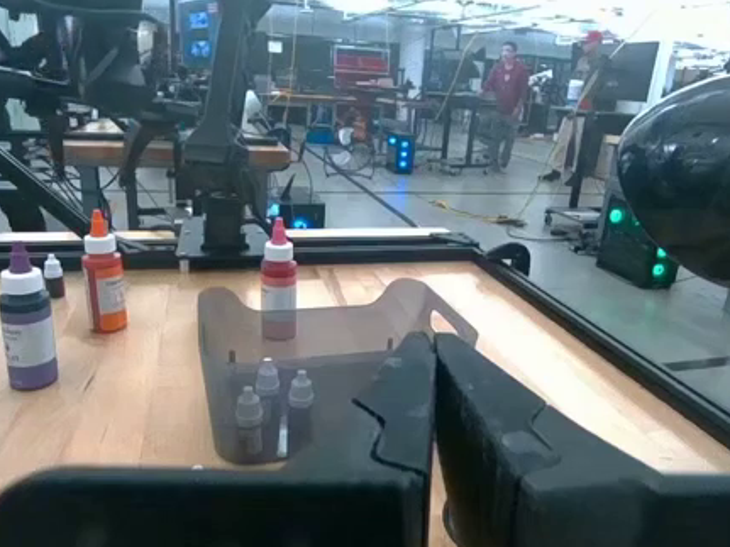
Quick one: depth of point [569, 276]? 3.23 metres
Depth to point [339, 217], please. 3.55 metres
Based on this photo, what's the distance between point [266, 546] and point [649, 263]? 3.42 metres
How far is point [475, 437] from me, looking through this camera? 0.08 metres
What depth would a depth sensor at the camera report for point [605, 283]? 3.16 metres
What's the distance from my viewpoint to point [266, 546]? 0.04 metres
What's the z-distance of point [649, 263] from the camera? 3.05 metres
